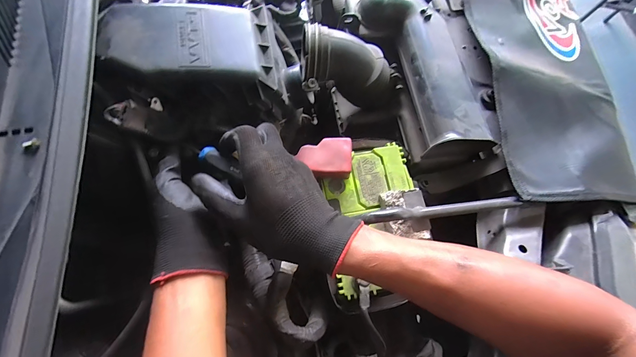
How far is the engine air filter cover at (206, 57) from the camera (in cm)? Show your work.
Endpoints: (97, 55), (286, 66)
Real size: about 22.8 cm
Apparent size = sqrt((286 - 97)^2 + (66 - 55)^2) = 189 px
Focal length: about 280 px
Distance = focal length * real size / apparent size = 280 * 22.8 / 189 = 33.8 cm
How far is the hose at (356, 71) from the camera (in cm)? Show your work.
Endpoints: (301, 51), (398, 83)
Real size: about 14.8 cm
Apparent size = sqrt((398 - 301)^2 + (83 - 51)^2) = 102 px
Distance = focal length * real size / apparent size = 280 * 14.8 / 102 = 40.6 cm
